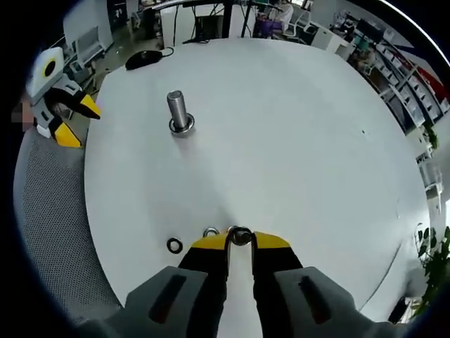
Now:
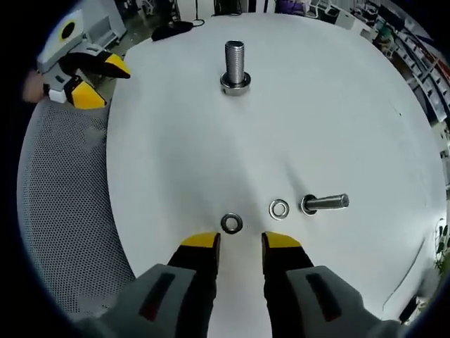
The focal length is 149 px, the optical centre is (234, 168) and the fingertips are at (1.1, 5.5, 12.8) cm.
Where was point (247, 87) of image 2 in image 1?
[192, 129]
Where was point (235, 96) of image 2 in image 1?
[182, 137]
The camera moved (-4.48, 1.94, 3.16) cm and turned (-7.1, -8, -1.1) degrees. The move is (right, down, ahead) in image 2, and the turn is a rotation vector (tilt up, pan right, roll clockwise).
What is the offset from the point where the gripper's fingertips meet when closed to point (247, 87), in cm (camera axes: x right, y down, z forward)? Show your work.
Match in image 1: (192, 129)
Lens distortion: too large to triangulate
Depth ≈ 15.6 cm
Right of the camera ≈ 1.6 cm
Down from the camera ≈ -9.4 cm
From the fingertips = (right, down, depth) - fingertips = (1.6, -9.4, 15.6) - (1.1, 5.5, 12.8) = (0.5, -14.9, 2.8) cm
Between the fingers? no
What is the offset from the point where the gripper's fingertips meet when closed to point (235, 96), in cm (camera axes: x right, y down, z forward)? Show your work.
Match in image 1: (182, 137)
Lens distortion: too large to triangulate
Depth ≈ 16.7 cm
Right of the camera ≈ 0.1 cm
Down from the camera ≈ -8.8 cm
From the fingertips = (right, down, depth) - fingertips = (0.1, -8.8, 16.7) - (1.1, 5.5, 12.8) = (-1.0, -14.3, 3.9) cm
Between the fingers? no
